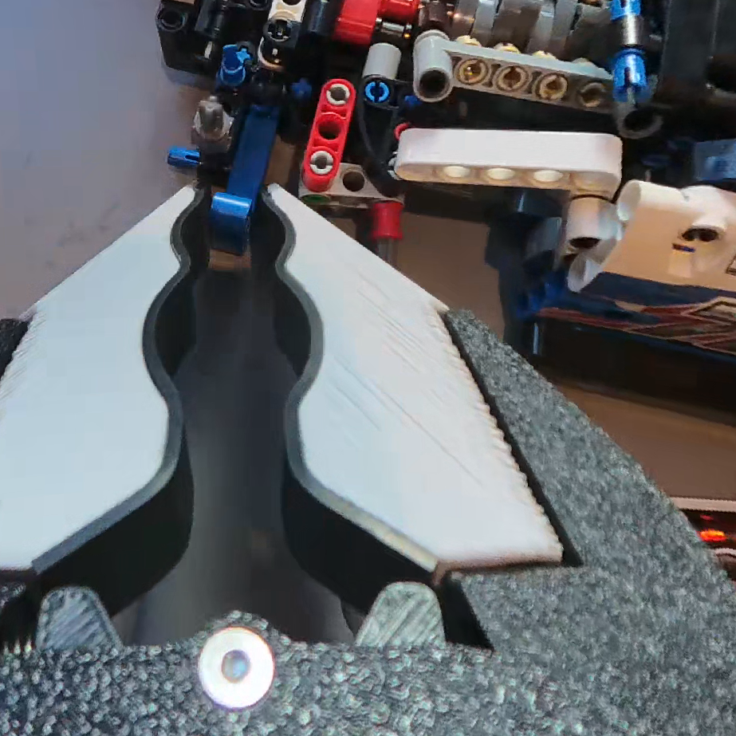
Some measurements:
range delta pixel x=457, y=194 minus pixel x=177, y=257 - 5.8 cm
range delta pixel x=235, y=249 minus pixel x=360, y=369 - 5.4 cm
range delta pixel x=634, y=146 minus pixel x=312, y=517 - 5.2 cm
